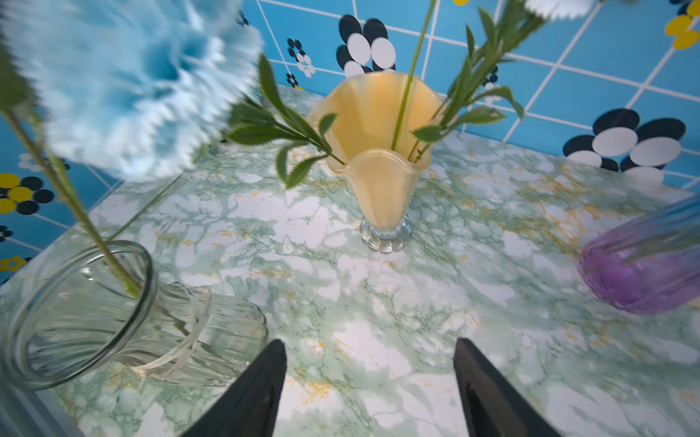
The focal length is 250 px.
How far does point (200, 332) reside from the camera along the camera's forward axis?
244mm

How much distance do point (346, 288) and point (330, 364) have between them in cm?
9.8

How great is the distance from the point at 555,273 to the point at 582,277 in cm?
3.8

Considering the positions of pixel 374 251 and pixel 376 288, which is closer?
pixel 376 288

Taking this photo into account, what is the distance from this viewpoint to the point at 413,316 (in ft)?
1.163

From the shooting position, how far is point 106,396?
31.9cm

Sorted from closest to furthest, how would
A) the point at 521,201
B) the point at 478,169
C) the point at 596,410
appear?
1. the point at 596,410
2. the point at 521,201
3. the point at 478,169

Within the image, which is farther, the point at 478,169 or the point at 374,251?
the point at 478,169

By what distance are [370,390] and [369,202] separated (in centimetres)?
22.4

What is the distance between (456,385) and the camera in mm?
310

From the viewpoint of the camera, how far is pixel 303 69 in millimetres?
609

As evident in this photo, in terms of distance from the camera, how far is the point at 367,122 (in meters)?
0.308

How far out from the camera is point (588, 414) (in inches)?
11.36

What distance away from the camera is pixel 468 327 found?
344 mm

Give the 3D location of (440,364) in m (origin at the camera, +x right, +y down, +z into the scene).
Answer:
(0.101, 0.186, 0.322)

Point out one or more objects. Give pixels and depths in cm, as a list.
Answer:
- table (378, 295): 37.3 cm

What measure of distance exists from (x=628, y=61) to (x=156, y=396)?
77.7 cm

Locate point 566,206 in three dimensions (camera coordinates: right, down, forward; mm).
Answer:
(364, -12, 441)
